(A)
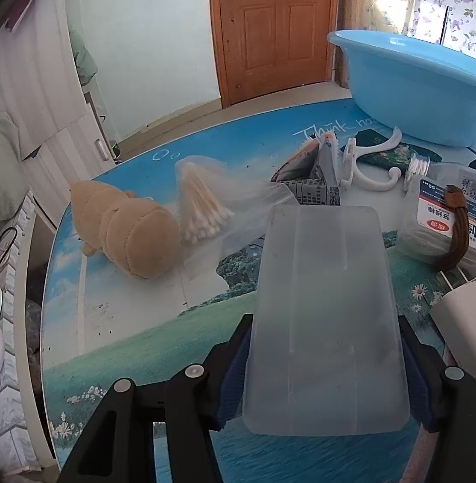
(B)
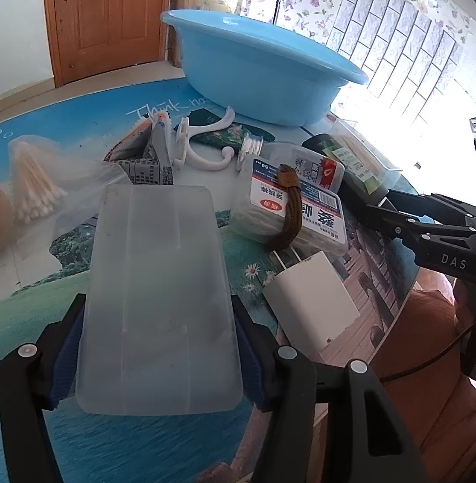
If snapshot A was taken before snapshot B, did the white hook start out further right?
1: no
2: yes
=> 2
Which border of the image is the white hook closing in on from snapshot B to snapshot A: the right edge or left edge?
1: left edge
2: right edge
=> 2
